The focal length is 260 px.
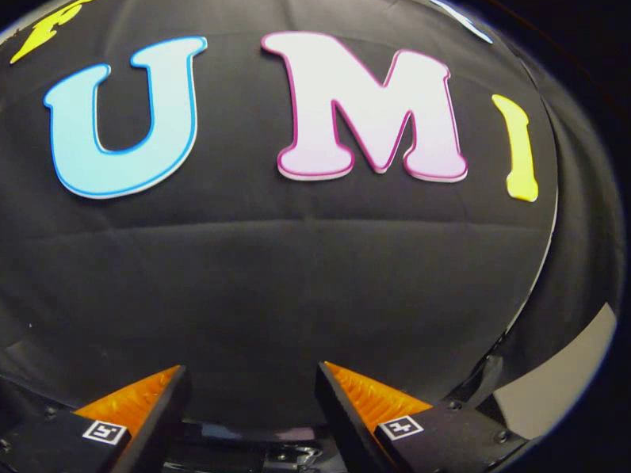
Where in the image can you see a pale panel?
[557,379]

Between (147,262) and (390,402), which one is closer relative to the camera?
(390,402)

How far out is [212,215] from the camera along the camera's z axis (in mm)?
359

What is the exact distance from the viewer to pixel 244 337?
43.0 cm

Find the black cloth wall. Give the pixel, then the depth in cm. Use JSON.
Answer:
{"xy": [247, 284], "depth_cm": 40.1}

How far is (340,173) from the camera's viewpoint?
38.5 centimetres

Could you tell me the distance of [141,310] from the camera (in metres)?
0.37

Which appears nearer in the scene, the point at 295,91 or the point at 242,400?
the point at 295,91

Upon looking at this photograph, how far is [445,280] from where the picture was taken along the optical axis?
0.49 metres

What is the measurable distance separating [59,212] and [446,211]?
2.303ft

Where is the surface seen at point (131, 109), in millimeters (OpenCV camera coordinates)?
(-258, -239, 279)

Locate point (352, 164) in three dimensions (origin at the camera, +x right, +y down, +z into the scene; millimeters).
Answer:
(60, -126, 384)

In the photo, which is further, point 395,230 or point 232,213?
point 395,230

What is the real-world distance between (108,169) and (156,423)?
0.41m

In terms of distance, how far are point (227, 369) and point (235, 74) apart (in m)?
0.62

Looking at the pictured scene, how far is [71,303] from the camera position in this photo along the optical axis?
33.3cm

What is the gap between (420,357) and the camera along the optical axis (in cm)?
55.2

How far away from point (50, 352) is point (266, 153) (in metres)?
0.80

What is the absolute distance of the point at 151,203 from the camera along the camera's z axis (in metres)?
0.33
